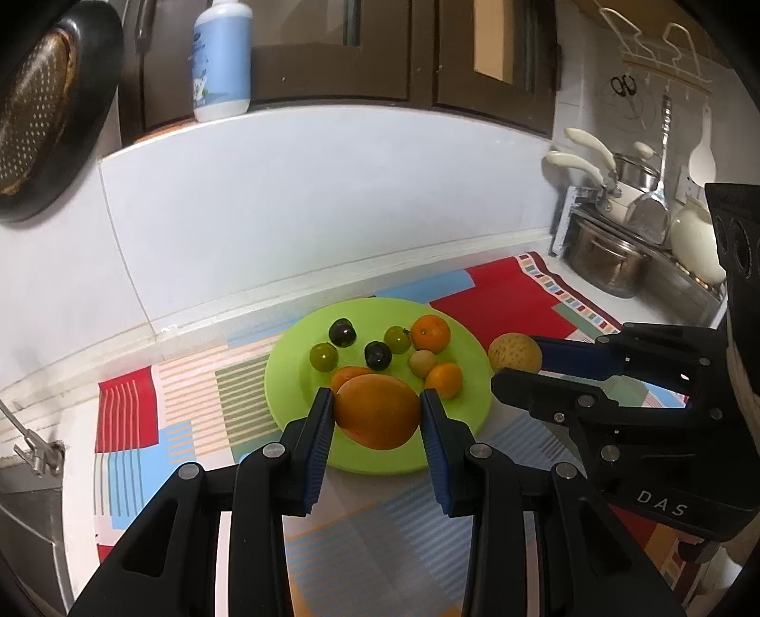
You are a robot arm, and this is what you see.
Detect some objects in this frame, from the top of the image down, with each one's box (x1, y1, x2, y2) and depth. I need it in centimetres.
1. stainless steel pot: [568, 217, 650, 298], 40.7 cm
2. green plate: [265, 298, 492, 475], 25.7 cm
3. dark purple grape: [328, 318, 357, 348], 30.0 cm
4. green grape: [384, 326, 411, 354], 29.3 cm
5. dark purple grape: [364, 341, 392, 371], 27.6 cm
6. green grape: [309, 343, 338, 373], 27.3 cm

